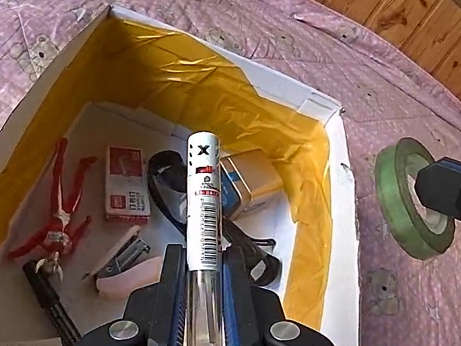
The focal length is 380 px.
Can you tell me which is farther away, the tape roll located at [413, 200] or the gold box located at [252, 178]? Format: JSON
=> {"answer": "gold box"}
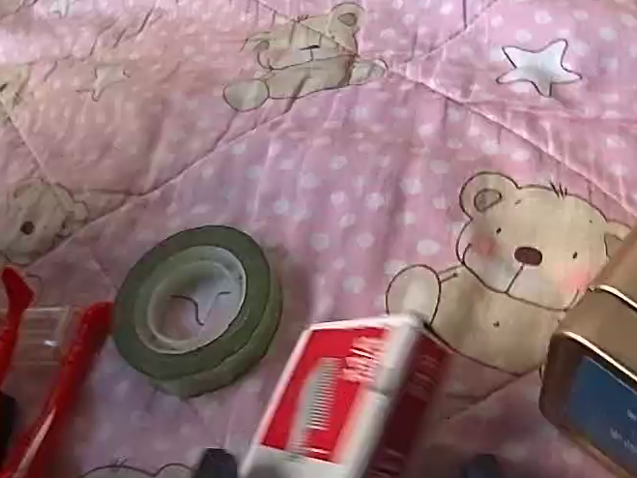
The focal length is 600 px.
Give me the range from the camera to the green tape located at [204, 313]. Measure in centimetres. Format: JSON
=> {"answer_cm": 16.1}
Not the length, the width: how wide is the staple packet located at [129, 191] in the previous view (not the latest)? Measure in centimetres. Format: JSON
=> {"answer_cm": 3.3}
